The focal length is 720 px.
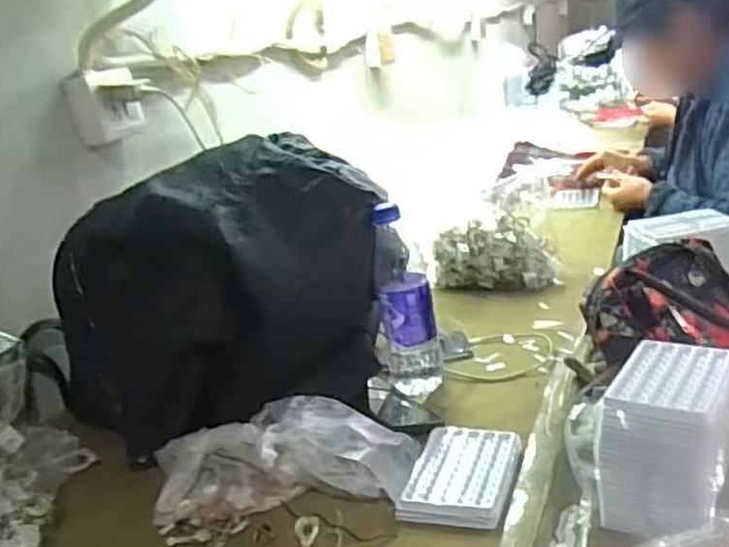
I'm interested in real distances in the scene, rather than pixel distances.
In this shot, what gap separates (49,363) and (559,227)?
96.2cm

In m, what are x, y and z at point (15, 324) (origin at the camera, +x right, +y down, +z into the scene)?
(-0.454, 0.073, 1.000)

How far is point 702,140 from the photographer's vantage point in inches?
51.27

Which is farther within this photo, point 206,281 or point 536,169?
point 536,169

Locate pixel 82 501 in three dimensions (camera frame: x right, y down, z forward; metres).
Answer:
(-0.302, 0.251, 0.796)

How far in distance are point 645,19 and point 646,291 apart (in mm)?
901

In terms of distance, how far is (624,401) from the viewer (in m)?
0.585

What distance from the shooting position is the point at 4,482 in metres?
0.714

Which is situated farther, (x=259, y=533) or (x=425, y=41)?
(x=425, y=41)

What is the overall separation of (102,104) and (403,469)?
717 mm

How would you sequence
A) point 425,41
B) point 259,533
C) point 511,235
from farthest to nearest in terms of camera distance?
point 425,41 → point 511,235 → point 259,533

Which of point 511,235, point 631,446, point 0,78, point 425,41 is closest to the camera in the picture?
point 631,446

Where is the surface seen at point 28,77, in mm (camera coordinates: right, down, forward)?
(-439, -253, 1038)

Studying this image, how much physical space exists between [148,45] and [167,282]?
1.881 feet

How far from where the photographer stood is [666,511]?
58.0 cm

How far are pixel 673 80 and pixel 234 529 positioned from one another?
1230mm

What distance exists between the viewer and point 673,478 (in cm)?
57.5

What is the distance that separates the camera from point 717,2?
1.323 metres

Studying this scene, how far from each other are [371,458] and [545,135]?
1.803 meters

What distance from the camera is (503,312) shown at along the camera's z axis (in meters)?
1.062

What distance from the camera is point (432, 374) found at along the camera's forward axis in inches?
33.93

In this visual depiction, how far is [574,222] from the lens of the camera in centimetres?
145.9

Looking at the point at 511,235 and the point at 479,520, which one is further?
the point at 511,235
